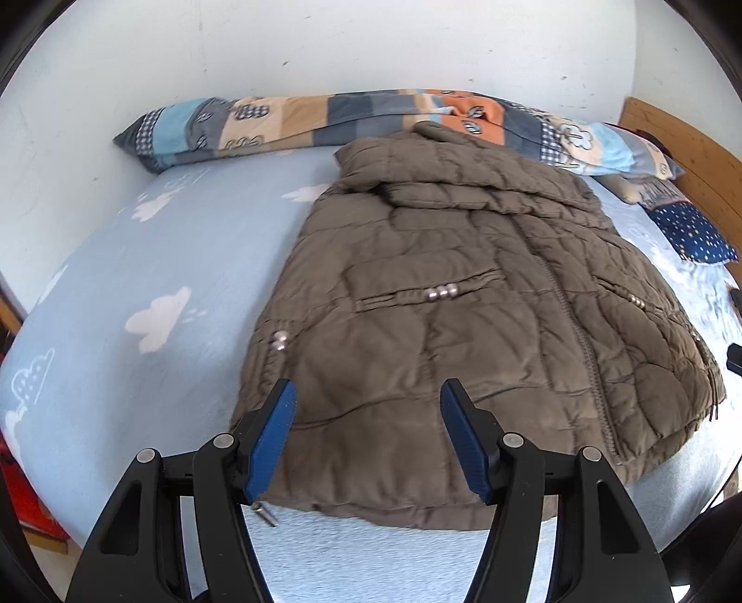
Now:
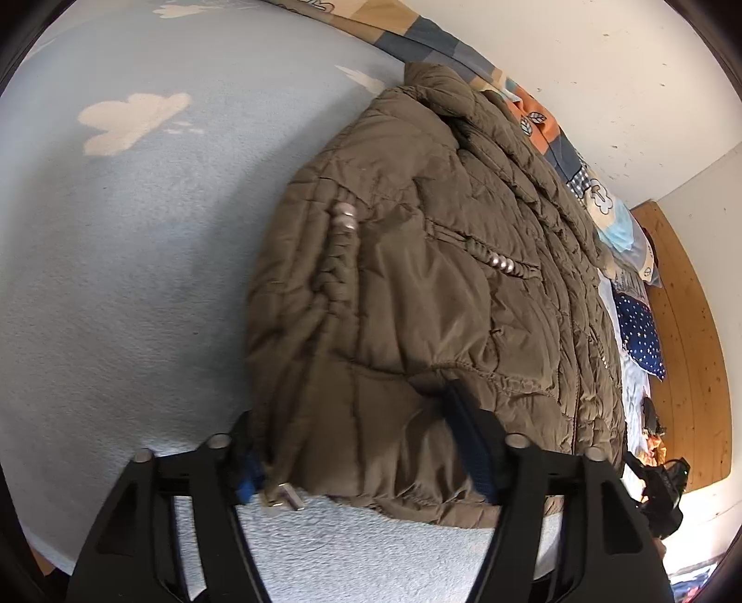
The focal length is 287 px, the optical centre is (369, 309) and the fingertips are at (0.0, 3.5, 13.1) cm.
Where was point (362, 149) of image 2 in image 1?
[289, 283]
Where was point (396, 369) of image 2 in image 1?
[326, 421]
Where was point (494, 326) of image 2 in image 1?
[431, 353]
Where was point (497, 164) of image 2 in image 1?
[429, 200]
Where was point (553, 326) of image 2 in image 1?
[521, 315]
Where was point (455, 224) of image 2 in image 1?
[379, 290]
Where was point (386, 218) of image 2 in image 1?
[312, 324]
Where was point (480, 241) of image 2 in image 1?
[408, 289]
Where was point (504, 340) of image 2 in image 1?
[443, 360]
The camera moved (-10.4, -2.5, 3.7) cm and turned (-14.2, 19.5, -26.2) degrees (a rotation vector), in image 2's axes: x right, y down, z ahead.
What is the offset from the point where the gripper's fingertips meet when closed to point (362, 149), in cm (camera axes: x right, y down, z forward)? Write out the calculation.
Same point in image 1: (289, 283)
Lens distortion: large, but it mostly cancels out here
Corrected for the turn = (289, 283) rotated by (14.2, -19.5, 26.2) degrees = (204, 131)
Shift in x = 204 − 362 = -158 px
Pixels from centre = 204 − 369 = -165 px
Depth = (focal length × move right − pixels from centre × move ahead) / shift = (287 × (-10.4) − (-165) × 3.7) / (-158) = (-2984.8 − (-610.5)) / (-158) = -2374.3 / (-158) = 15.0 cm
Right of the camera ≈ -0.4 cm
Down from the camera ≈ -9.5 cm
From the fingertips = (right, down, depth) − fingertips = (-0.4, -9.5, 15.0) − (0.0, 3.5, 13.1) = (-0.4, -13.0, 1.9) cm
Would closing now pinch that exact spot? no
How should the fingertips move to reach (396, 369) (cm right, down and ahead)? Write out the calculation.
Same point in image 1: (326, 421)
Lens distortion: small
Corrected for the turn = (326, 421) rotated by (14.2, -19.5, 26.2) degrees = (190, 301)
Shift in x = 190 − 396 = -206 px
Pixels from centre = 190 − 369 = -179 px
Depth = (focal length × move right − pixels from centre × move ahead) / shift = (287 × (-10.4) − (-179) × 3.7) / (-206) = (-2984.8 − (-662.3)) / (-206) = -2322.5 / (-206) = 11.3 cm
Right of the camera = (x − centre x) × depth / focal length = (396 − 369) × 11.3 / 287 = 1.1 cm
Down from the camera = (y − centre y) × depth / focal length = (369 − 309) × 11.3 / 287 = 2.4 cm
From the fingertips = (right, down, depth) − fingertips = (1.1, 2.4, 11.3) − (0.0, 3.5, 13.1) = (1.1, -1.1, -1.8) cm
Would closing now pinch that exact spot? maybe
